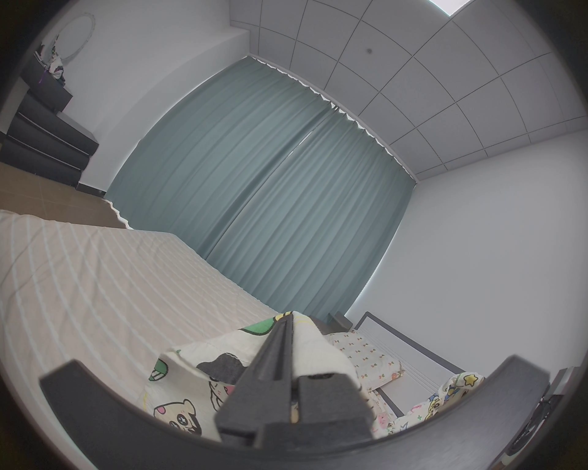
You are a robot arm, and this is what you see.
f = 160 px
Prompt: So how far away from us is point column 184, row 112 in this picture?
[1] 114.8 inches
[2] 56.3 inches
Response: 2

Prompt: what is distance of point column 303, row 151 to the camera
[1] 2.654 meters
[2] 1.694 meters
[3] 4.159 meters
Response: 2

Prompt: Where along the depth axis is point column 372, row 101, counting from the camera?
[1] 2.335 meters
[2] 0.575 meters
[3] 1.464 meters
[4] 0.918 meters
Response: 3

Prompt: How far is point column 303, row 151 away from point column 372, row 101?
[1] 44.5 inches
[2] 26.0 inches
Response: 1

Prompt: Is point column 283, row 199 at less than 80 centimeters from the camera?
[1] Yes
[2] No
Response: 2

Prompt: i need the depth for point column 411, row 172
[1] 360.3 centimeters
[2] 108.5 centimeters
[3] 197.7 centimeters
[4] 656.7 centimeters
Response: 3

